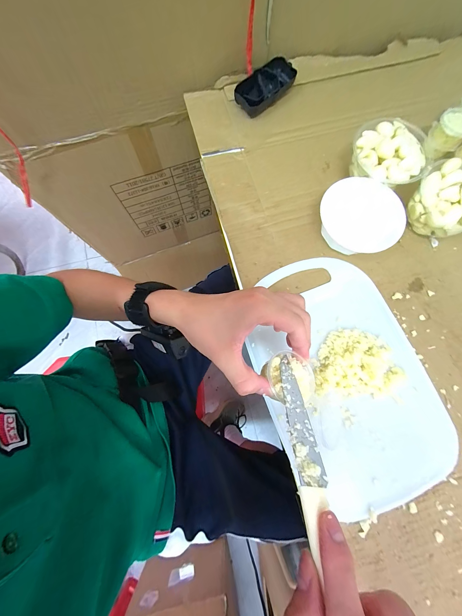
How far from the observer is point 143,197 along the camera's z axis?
57.9 centimetres

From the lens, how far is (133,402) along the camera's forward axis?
1.173 feet

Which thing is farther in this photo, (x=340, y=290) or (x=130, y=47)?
(x=130, y=47)

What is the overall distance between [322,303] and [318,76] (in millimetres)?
433

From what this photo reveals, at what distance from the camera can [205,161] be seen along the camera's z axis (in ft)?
1.216

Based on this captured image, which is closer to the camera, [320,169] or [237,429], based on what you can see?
[320,169]

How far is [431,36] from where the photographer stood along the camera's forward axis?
0.411 m

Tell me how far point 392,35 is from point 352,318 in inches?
20.98

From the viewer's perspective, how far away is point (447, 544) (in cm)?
25.6

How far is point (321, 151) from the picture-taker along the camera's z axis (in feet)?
1.227

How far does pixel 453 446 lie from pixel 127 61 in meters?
0.744

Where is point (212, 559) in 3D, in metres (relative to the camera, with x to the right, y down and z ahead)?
(-0.062, 0.830, 0.731)

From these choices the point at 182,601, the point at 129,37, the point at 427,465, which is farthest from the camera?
the point at 182,601

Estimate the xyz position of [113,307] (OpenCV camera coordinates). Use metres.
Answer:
(-0.137, 0.000, 0.258)

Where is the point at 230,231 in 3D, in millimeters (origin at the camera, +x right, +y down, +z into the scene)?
(-1, -118, 344)

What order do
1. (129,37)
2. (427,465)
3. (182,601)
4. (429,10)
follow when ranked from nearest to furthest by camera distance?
(427,465) < (129,37) < (429,10) < (182,601)

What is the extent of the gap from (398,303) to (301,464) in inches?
10.96

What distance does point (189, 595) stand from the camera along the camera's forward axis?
2.127 ft

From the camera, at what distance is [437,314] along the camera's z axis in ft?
1.041

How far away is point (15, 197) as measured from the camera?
1178mm

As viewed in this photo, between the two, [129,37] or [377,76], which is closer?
[129,37]

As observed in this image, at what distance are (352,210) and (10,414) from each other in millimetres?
452

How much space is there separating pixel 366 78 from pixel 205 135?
330 mm
